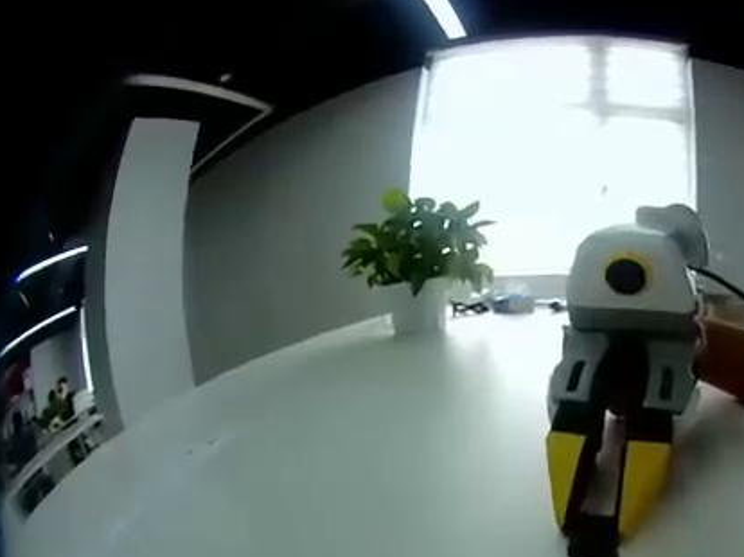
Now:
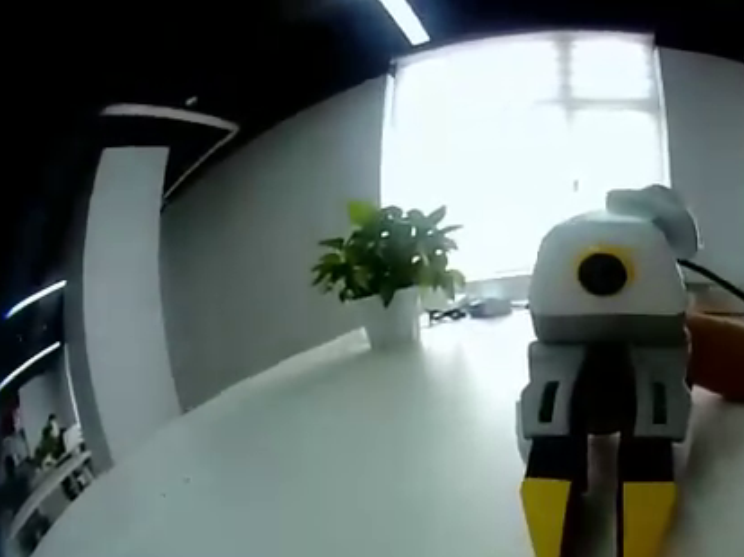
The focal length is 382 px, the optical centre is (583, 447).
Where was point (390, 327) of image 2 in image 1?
[416, 316]
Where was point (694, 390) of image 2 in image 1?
[703, 384]
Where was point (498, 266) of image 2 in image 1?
[525, 265]
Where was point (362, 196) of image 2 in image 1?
[393, 186]
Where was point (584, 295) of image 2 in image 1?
[611, 292]
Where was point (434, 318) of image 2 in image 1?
[457, 311]
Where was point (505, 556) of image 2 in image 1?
[527, 514]
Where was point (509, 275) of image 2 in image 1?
[533, 274]
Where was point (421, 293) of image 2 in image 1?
[449, 285]
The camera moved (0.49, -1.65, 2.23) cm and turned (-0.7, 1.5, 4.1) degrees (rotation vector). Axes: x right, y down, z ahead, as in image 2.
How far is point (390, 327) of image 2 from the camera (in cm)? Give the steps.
Match in image 1: (416, 316)
Lens distortion: too large to triangulate
Depth ≈ 72.8 cm
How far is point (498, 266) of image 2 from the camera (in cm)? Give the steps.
Match in image 1: (525, 265)
Lens distortion: too large to triangulate
Depth ≈ 205.9 cm
